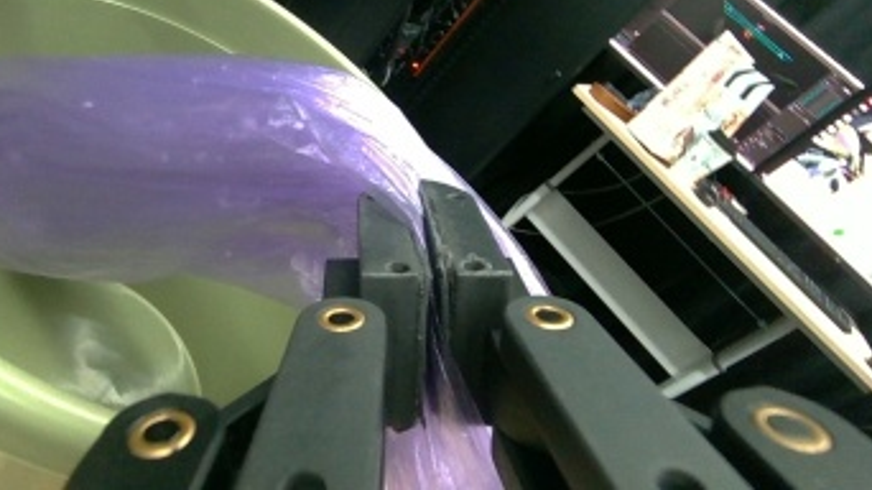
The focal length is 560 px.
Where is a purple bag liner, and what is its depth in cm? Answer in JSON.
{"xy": [126, 169], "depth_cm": 12.2}
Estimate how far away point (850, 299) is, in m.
1.603
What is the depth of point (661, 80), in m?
1.655
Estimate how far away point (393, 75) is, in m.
2.082
